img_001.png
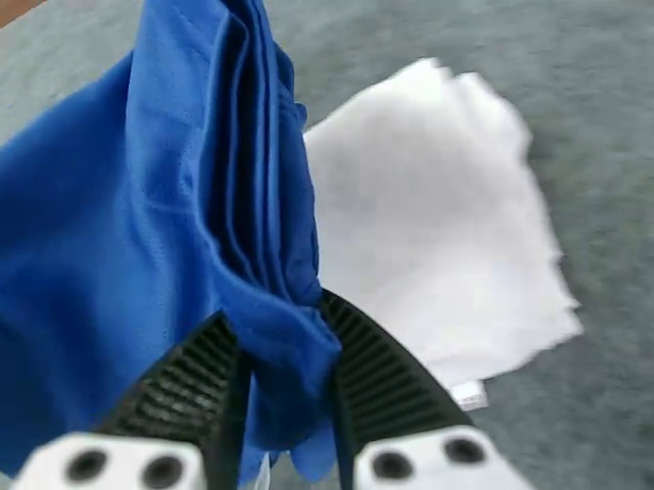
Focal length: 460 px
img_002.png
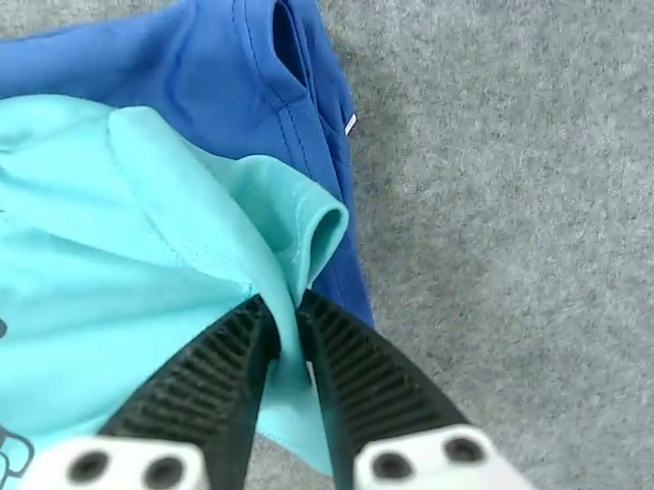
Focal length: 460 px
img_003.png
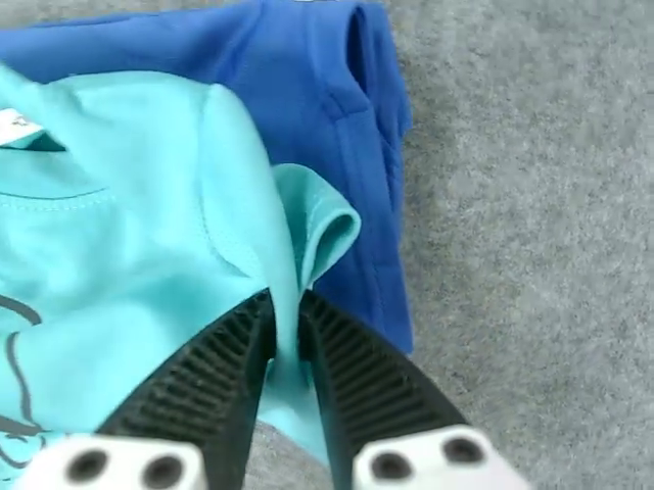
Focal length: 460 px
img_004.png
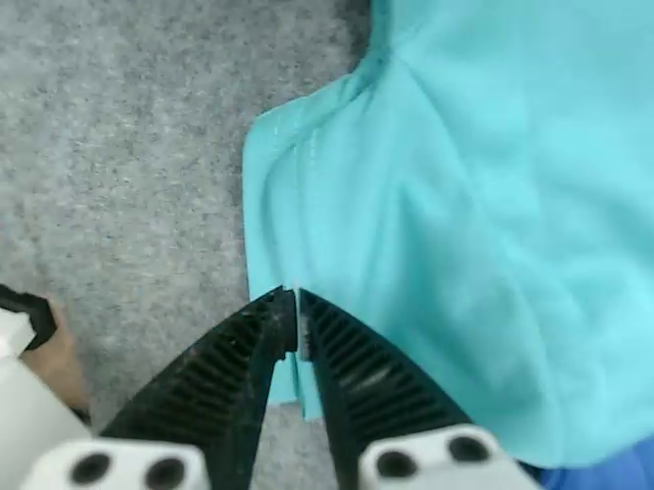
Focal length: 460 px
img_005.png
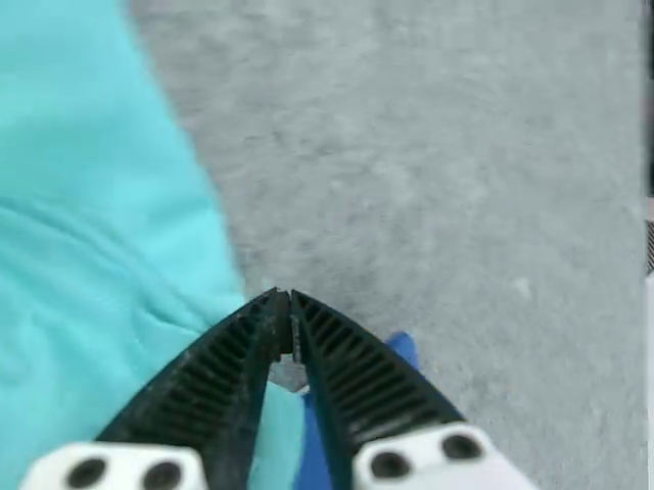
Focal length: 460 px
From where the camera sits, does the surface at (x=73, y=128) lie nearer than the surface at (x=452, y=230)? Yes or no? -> yes
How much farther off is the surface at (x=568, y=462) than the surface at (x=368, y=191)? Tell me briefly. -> The gap is 4.3 inches.
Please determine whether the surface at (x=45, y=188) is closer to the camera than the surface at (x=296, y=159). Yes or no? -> yes
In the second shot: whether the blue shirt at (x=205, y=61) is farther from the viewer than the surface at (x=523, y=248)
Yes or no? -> no
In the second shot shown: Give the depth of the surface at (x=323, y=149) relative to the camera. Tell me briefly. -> The camera is 7.2 inches from the surface at (x=323, y=149).
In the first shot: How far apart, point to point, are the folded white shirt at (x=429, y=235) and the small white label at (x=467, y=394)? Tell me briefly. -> Roughly 3.0 inches in a straight line.
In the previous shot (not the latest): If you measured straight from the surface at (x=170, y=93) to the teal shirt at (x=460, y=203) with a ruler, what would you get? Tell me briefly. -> 3.8 inches
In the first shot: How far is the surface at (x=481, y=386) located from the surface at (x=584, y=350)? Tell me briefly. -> Estimated: 2.0 inches.
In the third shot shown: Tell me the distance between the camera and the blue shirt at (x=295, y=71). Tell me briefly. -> The blue shirt at (x=295, y=71) sits about 6.6 inches away.
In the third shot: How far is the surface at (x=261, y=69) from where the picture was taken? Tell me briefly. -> Its depth is about 6.8 inches.
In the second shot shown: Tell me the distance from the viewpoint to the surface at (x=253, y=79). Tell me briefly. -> Roughly 6.8 inches.
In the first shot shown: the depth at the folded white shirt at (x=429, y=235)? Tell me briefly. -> Depth: 8.8 inches.
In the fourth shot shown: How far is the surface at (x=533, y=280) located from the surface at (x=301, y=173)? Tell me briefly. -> 3.2 inches
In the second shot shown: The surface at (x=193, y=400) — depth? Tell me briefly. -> 3.6 inches from the camera.
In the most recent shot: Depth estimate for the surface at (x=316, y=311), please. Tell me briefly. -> Around 5.0 inches.
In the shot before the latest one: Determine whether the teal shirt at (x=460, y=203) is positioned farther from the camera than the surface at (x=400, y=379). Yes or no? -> yes
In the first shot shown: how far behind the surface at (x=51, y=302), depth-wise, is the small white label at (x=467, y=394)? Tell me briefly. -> Around 2.8 inches deeper.
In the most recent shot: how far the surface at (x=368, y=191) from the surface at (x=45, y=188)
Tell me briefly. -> The distance is about 4.4 inches.
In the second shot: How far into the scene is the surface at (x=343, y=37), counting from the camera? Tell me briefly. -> Depth: 8.8 inches.
